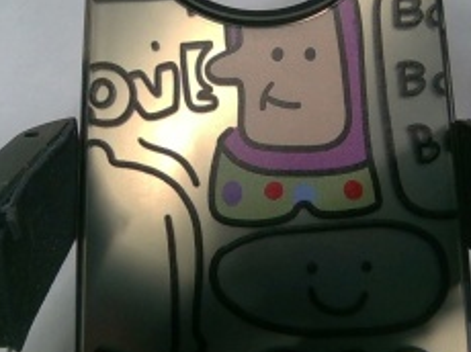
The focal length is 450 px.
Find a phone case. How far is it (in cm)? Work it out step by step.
Pixel: (273, 254)
Opposite edges: (82, 137), (447, 137)
Apparent size = 447 - 82 = 365 px
Physical size ~ 7.3 cm
Depth = focal length * physical size / apparent size = 450 * 7.3 / 365 = 9.0 cm
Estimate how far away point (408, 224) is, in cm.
8.6
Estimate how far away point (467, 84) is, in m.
0.23
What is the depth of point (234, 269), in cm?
8.5
